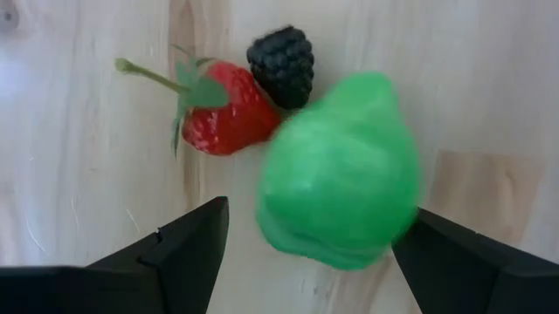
1. In the camera's view, which way would the green pear-shaped toy fruit at 338,188 need to slide to line up with the red strawberry at 224,129: right or left?
Left.
2. Sweeping a sheet leftward across the whole view, which ends up covered last: the green pear-shaped toy fruit at 338,188 or the red strawberry at 224,129?
The red strawberry.
